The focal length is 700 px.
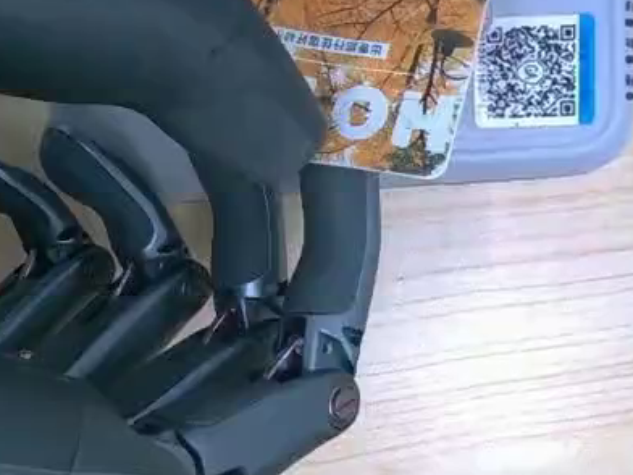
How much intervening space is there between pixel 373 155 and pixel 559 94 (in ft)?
0.143

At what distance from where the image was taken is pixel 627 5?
151mm

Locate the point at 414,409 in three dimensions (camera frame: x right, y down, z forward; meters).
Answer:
(0.027, 0.047, 0.191)

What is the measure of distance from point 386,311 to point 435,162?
5.6 cm

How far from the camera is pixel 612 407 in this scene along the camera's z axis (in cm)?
19.1

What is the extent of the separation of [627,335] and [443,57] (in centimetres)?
9.6

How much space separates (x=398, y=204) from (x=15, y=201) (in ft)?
0.302

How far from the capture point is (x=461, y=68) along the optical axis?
14.0cm

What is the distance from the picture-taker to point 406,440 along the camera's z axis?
0.633 feet

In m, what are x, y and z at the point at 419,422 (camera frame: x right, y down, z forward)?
(0.028, 0.051, 0.192)

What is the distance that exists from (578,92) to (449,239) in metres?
0.049

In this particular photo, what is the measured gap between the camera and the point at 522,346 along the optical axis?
18.7 cm

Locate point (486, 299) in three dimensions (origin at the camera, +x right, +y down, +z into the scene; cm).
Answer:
(4.5, 1.6, 18.5)

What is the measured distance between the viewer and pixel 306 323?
0.118 metres

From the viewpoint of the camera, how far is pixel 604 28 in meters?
0.150

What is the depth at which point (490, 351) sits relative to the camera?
0.188 m

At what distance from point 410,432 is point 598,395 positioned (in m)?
0.052

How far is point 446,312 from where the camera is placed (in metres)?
0.186
